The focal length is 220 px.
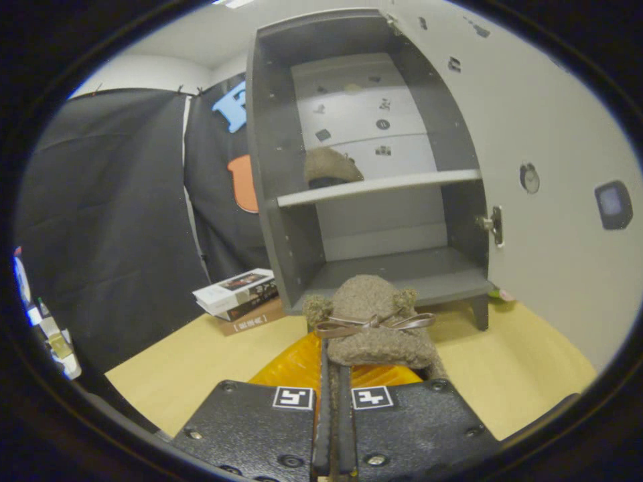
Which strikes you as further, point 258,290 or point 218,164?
point 218,164

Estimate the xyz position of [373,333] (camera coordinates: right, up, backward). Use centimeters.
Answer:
(2.9, -6.0, -10.9)

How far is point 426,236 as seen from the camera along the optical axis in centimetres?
57.7

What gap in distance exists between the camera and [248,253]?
3.134ft

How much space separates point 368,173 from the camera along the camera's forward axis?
0.565 meters

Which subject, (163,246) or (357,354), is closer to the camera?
(357,354)

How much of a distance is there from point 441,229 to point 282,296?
19.07 inches

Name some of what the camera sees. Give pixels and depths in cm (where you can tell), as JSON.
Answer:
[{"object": "fuzzy brown shoe", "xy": [374, 322]}, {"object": "yellow table", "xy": [497, 375]}, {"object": "grey shoe cabinet", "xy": [290, 221], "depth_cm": 44.7}]

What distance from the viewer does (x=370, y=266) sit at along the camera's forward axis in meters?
0.546

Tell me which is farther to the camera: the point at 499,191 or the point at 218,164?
the point at 218,164

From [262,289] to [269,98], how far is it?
0.596 m

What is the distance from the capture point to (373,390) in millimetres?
62

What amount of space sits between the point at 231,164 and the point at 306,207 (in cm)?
62.8

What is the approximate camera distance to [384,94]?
1.644 ft

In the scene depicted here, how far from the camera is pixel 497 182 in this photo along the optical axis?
23.3cm

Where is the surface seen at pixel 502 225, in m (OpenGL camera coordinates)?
(0.279, 0.029, -0.244)

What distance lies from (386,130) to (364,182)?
12.80 inches

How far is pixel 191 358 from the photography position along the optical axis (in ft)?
1.294
